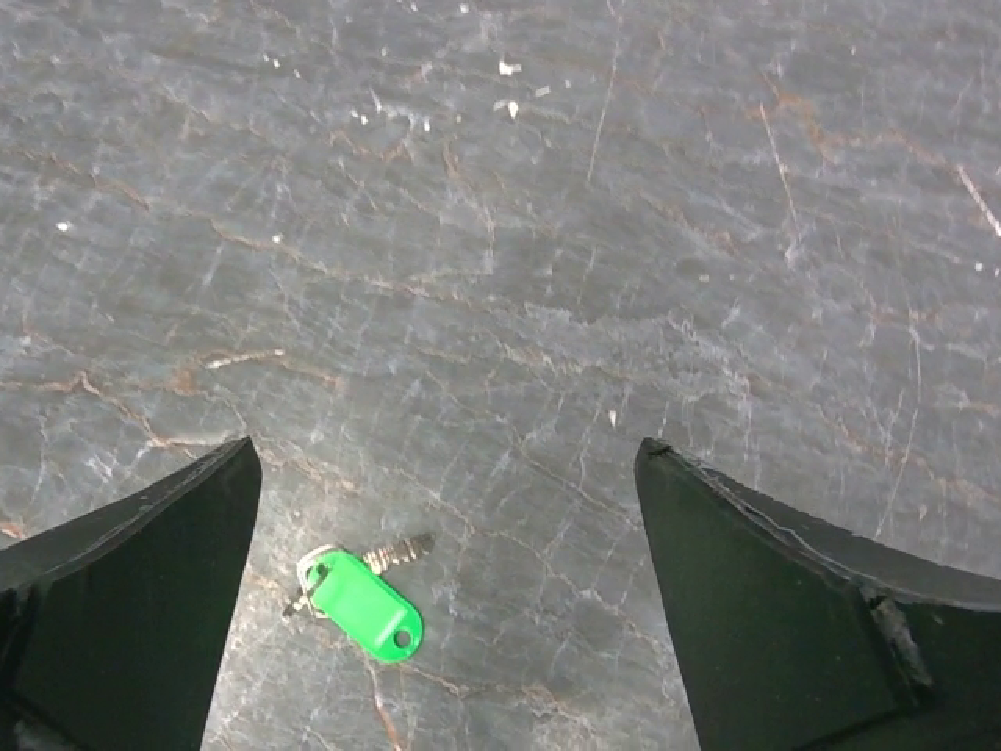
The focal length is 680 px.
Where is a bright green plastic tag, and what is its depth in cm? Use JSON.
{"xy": [357, 598], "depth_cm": 24.9}
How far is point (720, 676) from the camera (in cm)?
10.1
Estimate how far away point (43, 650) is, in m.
0.070
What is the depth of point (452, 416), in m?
0.275
